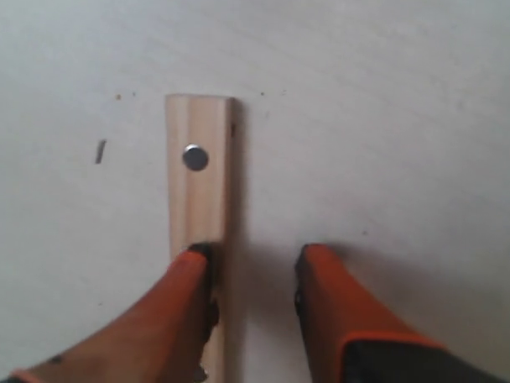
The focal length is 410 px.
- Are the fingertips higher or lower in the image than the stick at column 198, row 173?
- Lower.
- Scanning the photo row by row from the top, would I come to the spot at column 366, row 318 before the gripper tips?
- No.
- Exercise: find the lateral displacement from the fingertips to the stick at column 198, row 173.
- Left: 0.016 meters.
